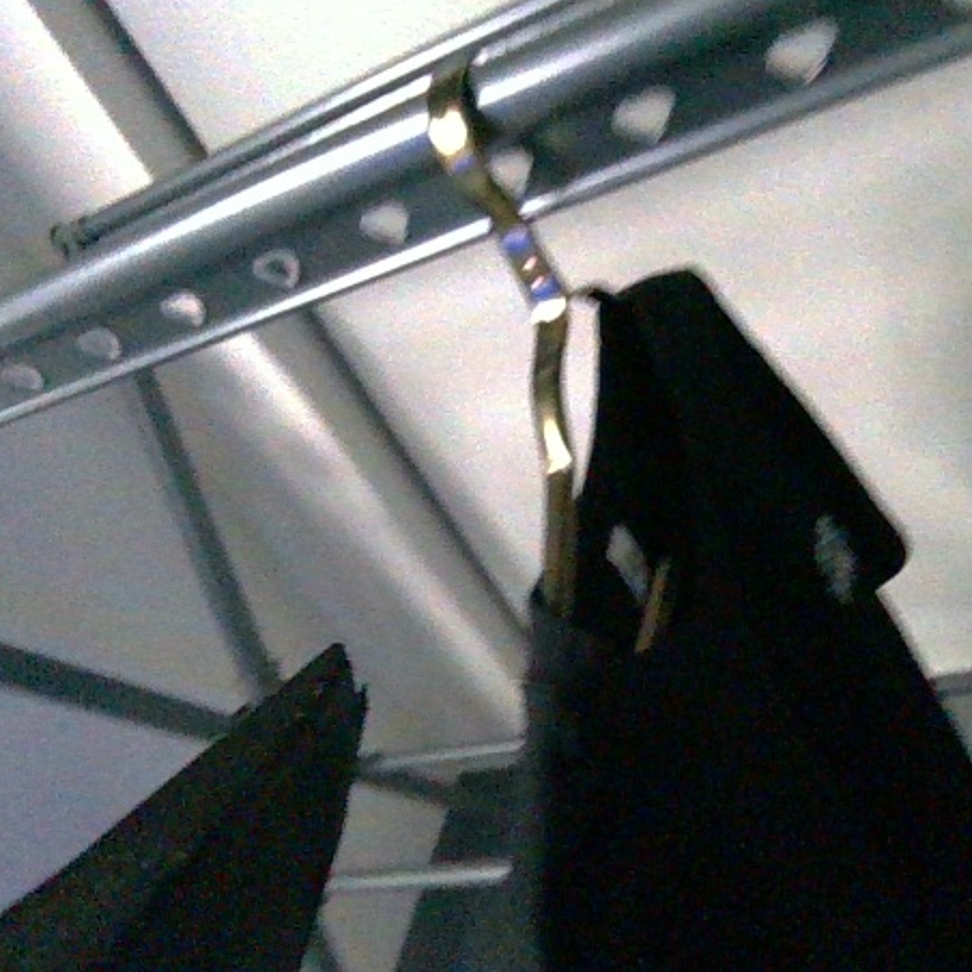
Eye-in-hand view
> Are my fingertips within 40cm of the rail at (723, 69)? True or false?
true
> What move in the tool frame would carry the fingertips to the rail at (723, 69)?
3.1cm to the right / 4.4cm up / 21.5cm forward
